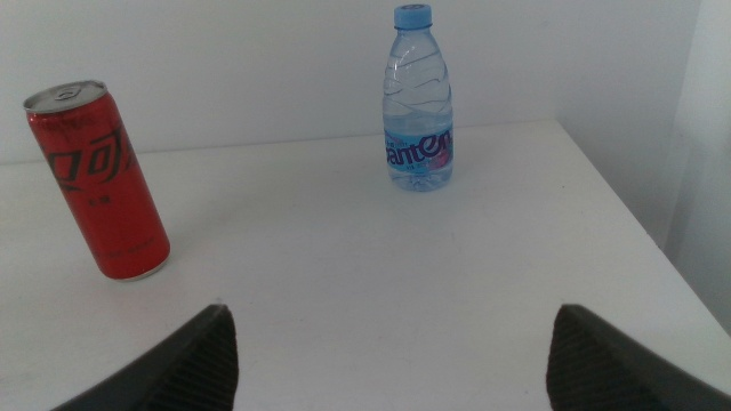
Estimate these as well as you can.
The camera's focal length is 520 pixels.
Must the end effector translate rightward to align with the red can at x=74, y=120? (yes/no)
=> No
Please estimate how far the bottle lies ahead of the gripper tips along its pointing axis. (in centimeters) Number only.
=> 35.2
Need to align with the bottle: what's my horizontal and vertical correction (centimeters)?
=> 3.7 right, 0.9 up
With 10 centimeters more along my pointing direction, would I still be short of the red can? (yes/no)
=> Yes
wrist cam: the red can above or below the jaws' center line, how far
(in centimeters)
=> 0.5 up
